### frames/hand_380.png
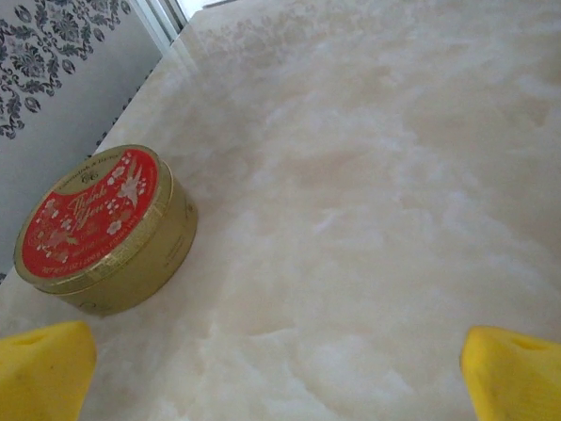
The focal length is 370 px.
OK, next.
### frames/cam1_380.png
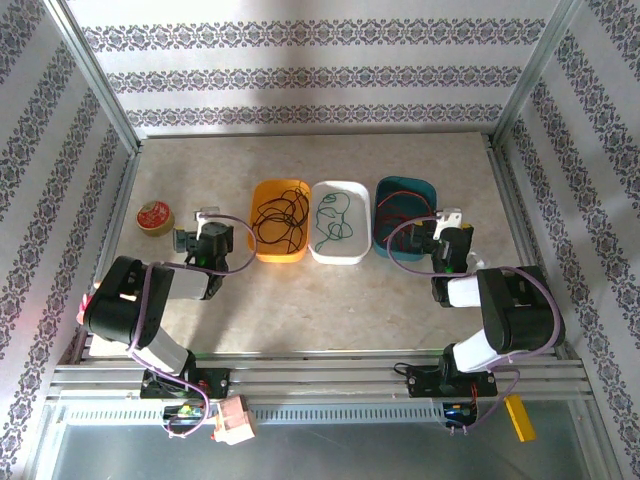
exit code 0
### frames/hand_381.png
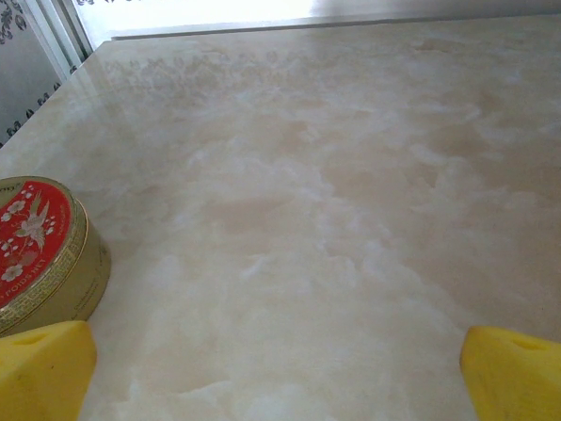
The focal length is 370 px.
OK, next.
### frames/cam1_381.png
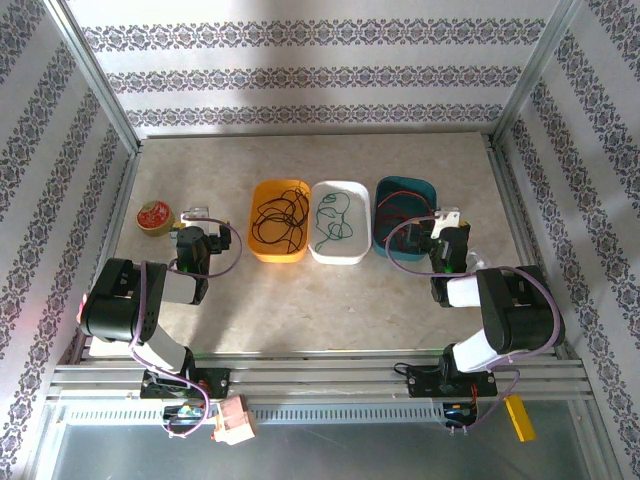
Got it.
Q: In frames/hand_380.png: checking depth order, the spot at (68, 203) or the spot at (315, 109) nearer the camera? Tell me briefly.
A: The spot at (68, 203) is nearer the lens.
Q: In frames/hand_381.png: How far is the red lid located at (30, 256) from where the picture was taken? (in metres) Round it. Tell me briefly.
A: That's 0.16m.
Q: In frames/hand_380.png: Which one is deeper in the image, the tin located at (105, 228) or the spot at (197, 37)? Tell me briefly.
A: I'd go with the spot at (197, 37).
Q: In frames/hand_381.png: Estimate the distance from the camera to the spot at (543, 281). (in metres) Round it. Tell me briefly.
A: 0.17m or so.
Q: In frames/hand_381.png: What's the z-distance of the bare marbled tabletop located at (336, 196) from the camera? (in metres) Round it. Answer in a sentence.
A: The camera is 0.22m from the bare marbled tabletop located at (336, 196).
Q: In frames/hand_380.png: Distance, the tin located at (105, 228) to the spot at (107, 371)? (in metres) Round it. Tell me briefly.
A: Estimated: 0.07m.
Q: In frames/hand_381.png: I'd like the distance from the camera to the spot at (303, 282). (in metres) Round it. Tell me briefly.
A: 0.18m from the camera.
